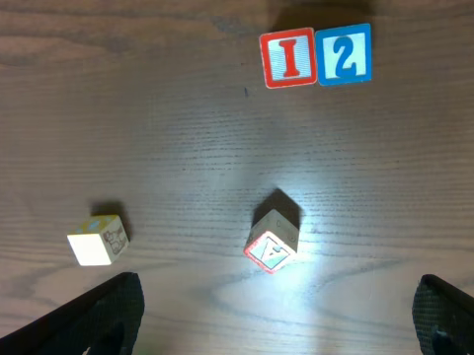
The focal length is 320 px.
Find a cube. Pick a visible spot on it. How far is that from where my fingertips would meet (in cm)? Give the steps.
Where the fingertips would meet: pixel (271, 291), depth ≈ 9.5 cm
Cube: pixel (274, 237), depth ≈ 23.1 cm
Forward = object depth - fingertip depth = 23.1 - 9.5 = 13.6 cm
Right of the fingertips ≈ 0.0 cm
Down from the fingertips ≈ 0.9 cm
Distance = √(forward² + right² + down²) = √(13.6² + 0.0² + 0.9²) = 13.6 cm
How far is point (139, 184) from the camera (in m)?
0.264
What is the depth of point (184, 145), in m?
0.244
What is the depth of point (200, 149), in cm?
24.4
